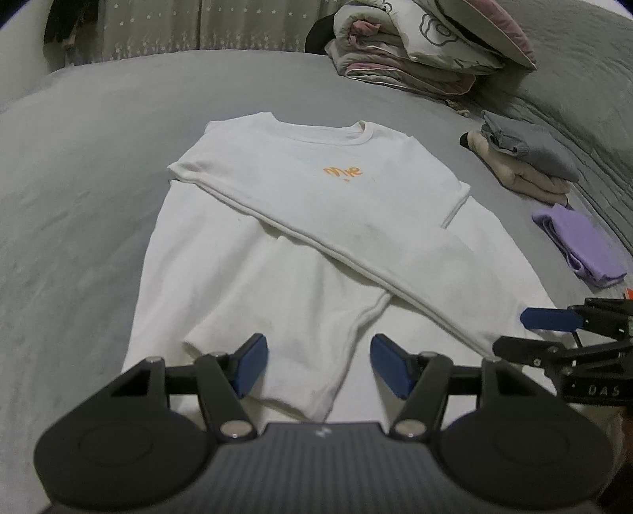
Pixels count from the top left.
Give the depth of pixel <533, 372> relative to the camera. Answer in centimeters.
The depth is 17.5 cm.
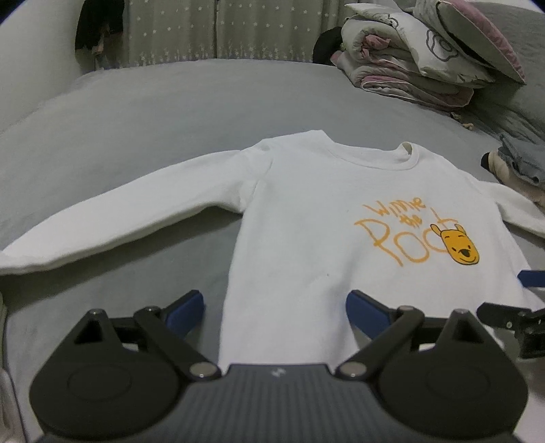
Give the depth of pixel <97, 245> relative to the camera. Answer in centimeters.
The depth is 14.6 cm.
